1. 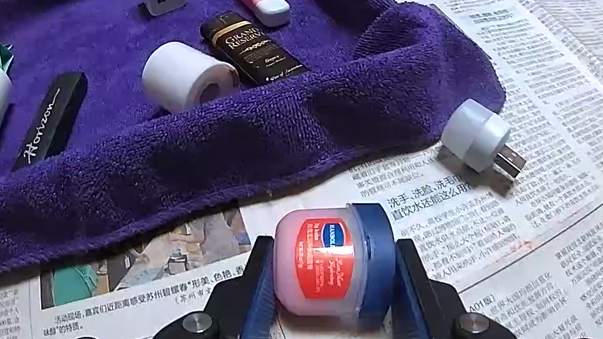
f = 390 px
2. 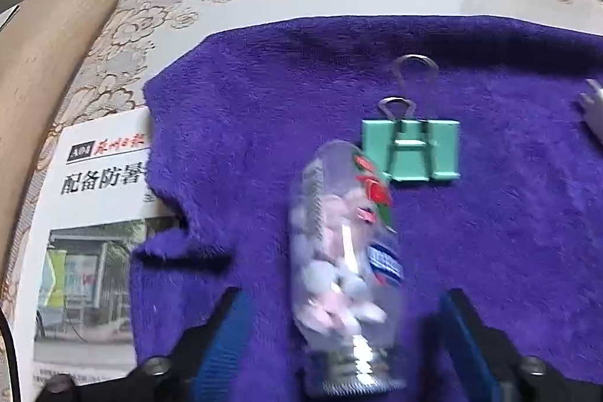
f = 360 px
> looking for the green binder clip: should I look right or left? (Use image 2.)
Right
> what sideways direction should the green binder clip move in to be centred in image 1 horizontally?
Right
